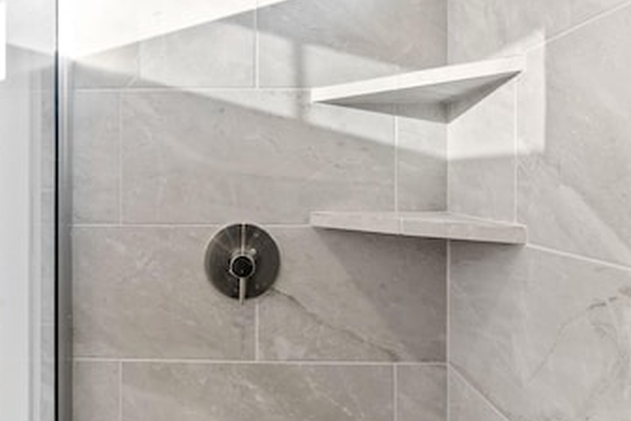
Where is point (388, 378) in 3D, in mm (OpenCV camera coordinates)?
(149, 350, 1478)

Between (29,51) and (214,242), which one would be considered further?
(214,242)

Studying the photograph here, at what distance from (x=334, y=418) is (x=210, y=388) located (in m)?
0.27

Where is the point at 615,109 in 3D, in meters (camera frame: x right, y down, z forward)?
(0.34, -0.12, 0.81)

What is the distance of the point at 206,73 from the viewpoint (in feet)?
4.61

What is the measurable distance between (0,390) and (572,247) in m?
0.92

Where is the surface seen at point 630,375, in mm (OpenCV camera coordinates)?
(346, 180, 805)

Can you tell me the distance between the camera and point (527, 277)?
107 centimetres

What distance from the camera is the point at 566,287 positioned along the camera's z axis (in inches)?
37.2

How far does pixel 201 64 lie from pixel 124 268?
46cm

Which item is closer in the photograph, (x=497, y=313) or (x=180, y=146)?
(x=497, y=313)

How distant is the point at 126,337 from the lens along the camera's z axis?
1.44 m

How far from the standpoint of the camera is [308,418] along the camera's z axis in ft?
4.82

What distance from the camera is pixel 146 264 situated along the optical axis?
1.43 meters

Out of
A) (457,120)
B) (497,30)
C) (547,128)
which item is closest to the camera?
(547,128)

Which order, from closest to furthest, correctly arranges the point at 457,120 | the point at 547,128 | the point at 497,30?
1. the point at 547,128
2. the point at 497,30
3. the point at 457,120

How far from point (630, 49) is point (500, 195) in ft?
1.41

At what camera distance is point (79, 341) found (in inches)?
56.5

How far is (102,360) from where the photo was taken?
144 cm

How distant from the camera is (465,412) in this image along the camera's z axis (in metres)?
1.38

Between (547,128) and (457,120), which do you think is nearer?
(547,128)

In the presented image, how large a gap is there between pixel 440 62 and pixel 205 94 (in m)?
0.51

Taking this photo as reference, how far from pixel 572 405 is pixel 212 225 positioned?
30.2 inches
